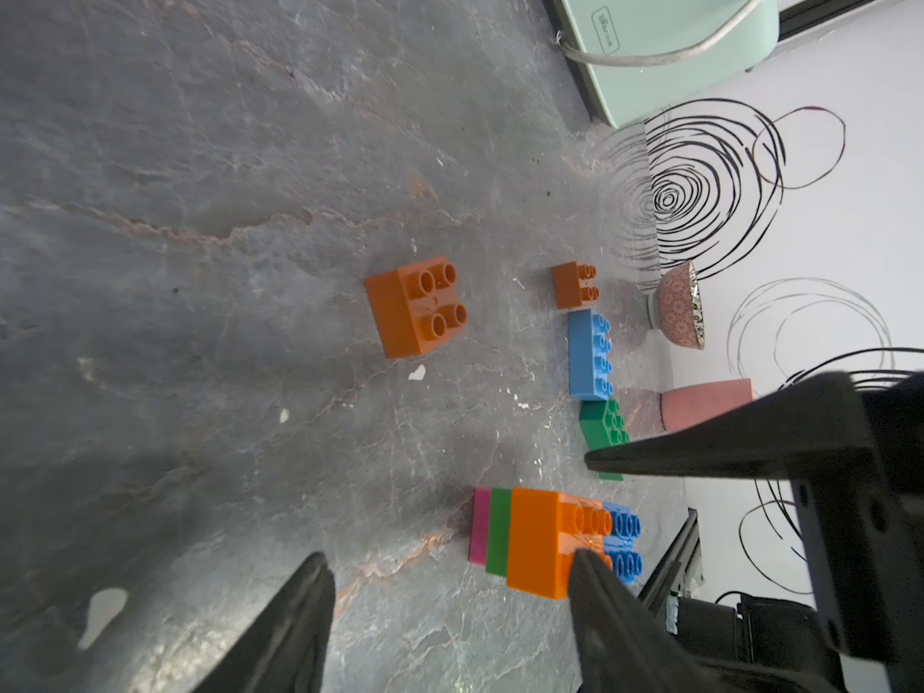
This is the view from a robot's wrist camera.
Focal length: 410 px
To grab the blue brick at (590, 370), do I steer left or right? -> Right.
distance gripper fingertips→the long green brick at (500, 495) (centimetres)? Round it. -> About 8 cm.
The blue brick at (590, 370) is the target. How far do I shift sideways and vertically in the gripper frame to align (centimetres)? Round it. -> Right: 11 cm, down: 8 cm.
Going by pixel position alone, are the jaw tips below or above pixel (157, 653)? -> Above.
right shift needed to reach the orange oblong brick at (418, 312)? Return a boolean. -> False
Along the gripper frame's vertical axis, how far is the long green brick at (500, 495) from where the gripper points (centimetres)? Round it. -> Down: 5 cm.
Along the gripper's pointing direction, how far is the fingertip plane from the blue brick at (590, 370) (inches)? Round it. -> About 8 in.
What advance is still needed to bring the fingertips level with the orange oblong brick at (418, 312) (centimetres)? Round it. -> About 8 cm.
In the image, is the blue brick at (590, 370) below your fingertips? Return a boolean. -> False.
